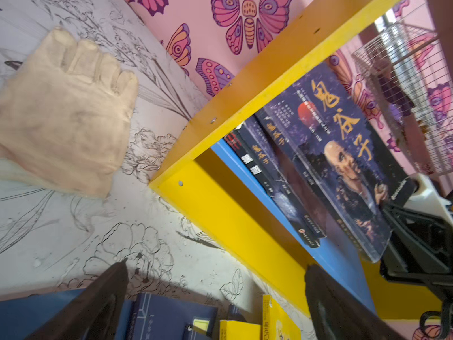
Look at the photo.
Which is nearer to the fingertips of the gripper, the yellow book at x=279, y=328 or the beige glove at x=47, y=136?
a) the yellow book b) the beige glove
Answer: b
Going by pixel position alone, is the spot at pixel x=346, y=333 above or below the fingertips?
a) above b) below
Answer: b
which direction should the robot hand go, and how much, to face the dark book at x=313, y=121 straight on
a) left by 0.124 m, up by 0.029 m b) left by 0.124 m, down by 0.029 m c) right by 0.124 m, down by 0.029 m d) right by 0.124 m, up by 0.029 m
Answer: d
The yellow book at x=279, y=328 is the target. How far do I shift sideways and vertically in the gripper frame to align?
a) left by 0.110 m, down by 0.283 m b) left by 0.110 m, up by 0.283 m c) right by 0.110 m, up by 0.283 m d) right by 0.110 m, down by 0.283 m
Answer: d
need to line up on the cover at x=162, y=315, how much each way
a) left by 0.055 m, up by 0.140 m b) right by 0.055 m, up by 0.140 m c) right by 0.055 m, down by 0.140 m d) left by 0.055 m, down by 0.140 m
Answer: d
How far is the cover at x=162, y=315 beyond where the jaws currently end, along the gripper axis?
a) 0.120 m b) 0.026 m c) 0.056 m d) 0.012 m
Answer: c
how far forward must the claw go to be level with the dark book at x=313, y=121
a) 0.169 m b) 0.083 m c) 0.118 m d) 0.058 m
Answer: a
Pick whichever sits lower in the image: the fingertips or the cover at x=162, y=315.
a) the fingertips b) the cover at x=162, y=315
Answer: b
